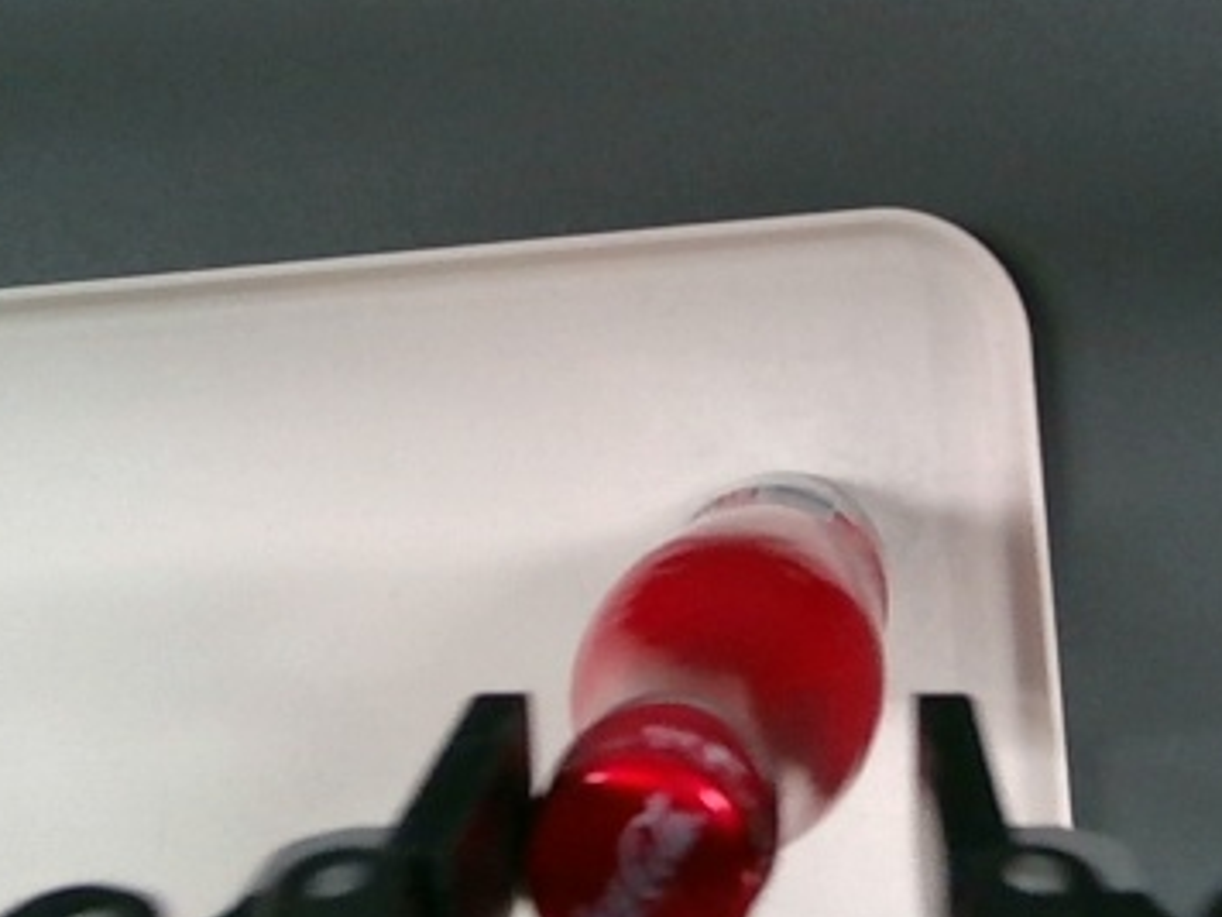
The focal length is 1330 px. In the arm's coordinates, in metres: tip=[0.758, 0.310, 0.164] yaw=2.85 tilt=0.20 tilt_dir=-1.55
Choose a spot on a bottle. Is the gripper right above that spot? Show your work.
Bottle: at (729, 668)
Going straight down, the gripper lands at: (706, 761)
Offset right in the image ≈ 0.000 m
Offset up in the image ≈ 0.004 m
Image right, in the arm's axes = (cos(yaw), sin(yaw)) = (cos(2.85), sin(2.85)) = (-0.958, 0.287)
Image up, in the arm's axes = (-sin(yaw), cos(yaw)) = (-0.287, -0.958)
Move = offset right * image right + offset up * image up = 0.000 * (-0.958, 0.287) + 0.004 * (-0.287, -0.958) = (-0.001, -0.004) m
New position = tip + move = (0.758, 0.310) + (-0.001, -0.004) = (0.757, 0.306) m
Distance to move = sqrt((-0.001)^2 + (-0.004)^2) = 0.004 m
Lined up (within 0.02 m)? 0.004 < 0.02, so yes
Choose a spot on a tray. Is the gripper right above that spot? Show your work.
Tray: at (90, 582)
Going straight down, the gripper lands at: (706, 761)
Offset right in the image ≈ -0.184 m
Offset up in the image ≈ -0.004 m
Image right, in the arm's axes = (cos(yaw), sin(yaw)) = (cos(2.85), sin(2.85)) = (-0.958, 0.287)
Image up, in the arm's axes = (-sin(yaw), cos(yaw)) = (-0.287, -0.958)
Move = offset right * image right + offset up * image up = -0.184 * (-0.958, 0.287) + (-0.004) * (-0.287, -0.958) = (0.177, -0.049) m
New position = tip + move = (0.758, 0.310) + (0.177, -0.049) = (0.935, 0.261) m
Distance to move = sqrt(0.177^2 + (-0.049)^2) = 0.184 m
Lined up (within 0.02 m)? 0.184 >= 0.02, so no
